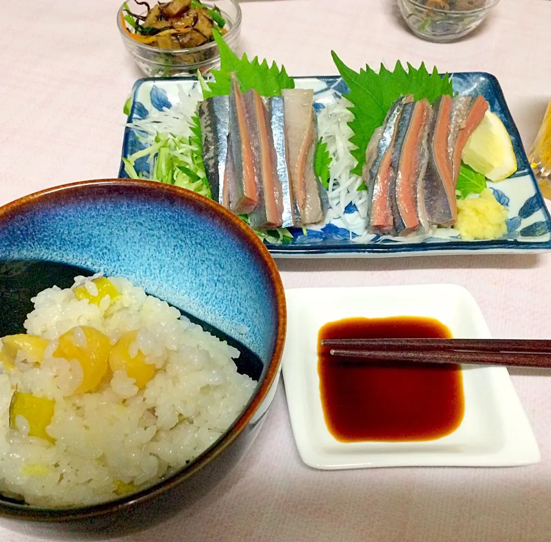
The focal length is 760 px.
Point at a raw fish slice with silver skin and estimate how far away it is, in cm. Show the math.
Location: (383, 173)
Endpoints: (375, 232), (398, 98)
Size in the image = sqrt((398 - 375)^2 + (232 - 98)^2) = 136 px
Real size ≈ 7.1 cm
Distance = focal length * real size / size in the image = 760 * 7.1 / 136 = 39.7 cm
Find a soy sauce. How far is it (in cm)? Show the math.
Location: (388, 386)
Endpoints: (318, 366), (464, 408)
Size in the image = sqrt((464 - 318)^2 + (408 - 366)^2) = 152 px
Real size ≈ 6.4 cm
Distance = focal length * real size / size in the image = 760 * 6.4 / 152 = 32.0 cm
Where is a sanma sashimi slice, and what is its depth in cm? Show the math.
Location: (240, 155)
Endpoints: (235, 76), (245, 213)
Size in the image = sqrt((245 - 235)^2 + (213 - 76)^2) = 137 px
Real size ≈ 7.0 cm
Distance = focal length * real size / size in the image = 760 * 7.0 / 137 = 38.8 cm
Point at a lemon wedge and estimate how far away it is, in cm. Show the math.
Location: (491, 149)
Endpoints: (486, 111), (496, 181)
Size in the image = sqrt((496 - 486)^2 + (181 - 111)^2) = 71 px
Real size ≈ 3.8 cm
Distance = focal length * real size / size in the image = 760 * 3.8 / 71 = 40.7 cm
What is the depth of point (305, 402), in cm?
31.3
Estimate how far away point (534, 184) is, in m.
0.393
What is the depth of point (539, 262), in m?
0.371
